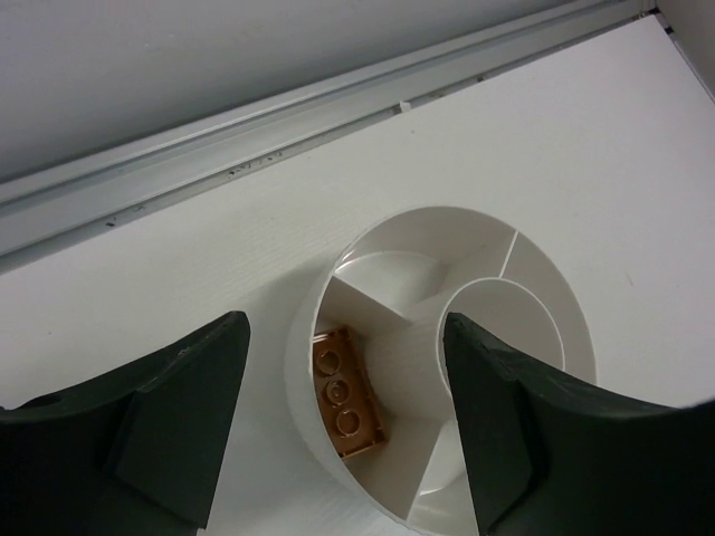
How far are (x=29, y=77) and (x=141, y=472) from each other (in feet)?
0.754

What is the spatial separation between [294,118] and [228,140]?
5.2cm

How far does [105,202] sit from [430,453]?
23.2 centimetres

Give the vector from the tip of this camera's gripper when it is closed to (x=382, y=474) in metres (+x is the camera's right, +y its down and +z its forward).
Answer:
(0.016, 0.075, 0.049)

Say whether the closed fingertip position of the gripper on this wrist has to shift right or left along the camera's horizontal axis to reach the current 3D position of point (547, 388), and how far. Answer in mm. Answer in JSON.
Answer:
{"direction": "right", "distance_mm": 41}

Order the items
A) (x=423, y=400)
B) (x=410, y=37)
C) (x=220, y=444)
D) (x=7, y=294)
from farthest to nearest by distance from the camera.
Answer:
(x=410, y=37) > (x=7, y=294) > (x=423, y=400) > (x=220, y=444)

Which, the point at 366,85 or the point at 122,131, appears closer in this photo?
the point at 122,131

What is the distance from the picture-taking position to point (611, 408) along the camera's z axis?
6.6 centimetres

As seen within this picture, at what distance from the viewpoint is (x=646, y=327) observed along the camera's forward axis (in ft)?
1.181

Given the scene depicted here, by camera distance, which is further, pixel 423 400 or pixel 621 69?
pixel 621 69

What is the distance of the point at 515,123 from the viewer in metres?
0.372

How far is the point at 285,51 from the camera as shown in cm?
30.9

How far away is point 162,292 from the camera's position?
24.5 cm

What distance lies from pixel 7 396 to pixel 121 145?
0.541 ft

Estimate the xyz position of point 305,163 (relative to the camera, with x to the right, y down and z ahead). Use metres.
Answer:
(-0.037, -0.075, 0.296)

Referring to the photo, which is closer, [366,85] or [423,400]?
[423,400]

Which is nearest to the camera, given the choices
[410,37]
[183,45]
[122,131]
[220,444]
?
[220,444]

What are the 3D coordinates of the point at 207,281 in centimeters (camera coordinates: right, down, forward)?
(-8.9, 0.5, 25.4)

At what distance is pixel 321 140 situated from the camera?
1.041 ft

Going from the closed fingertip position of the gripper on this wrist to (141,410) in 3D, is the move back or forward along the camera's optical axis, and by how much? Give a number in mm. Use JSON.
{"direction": "back", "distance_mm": 69}

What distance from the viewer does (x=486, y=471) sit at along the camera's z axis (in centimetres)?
10.1

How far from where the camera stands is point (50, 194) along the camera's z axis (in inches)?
9.93

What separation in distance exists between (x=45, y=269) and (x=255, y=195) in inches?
4.77

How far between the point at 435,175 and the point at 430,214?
0.119m

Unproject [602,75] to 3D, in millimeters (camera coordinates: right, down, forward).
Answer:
(243, -200, 434)

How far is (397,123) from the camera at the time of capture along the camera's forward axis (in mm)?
331

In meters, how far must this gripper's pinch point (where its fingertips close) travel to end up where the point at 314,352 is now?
0.078
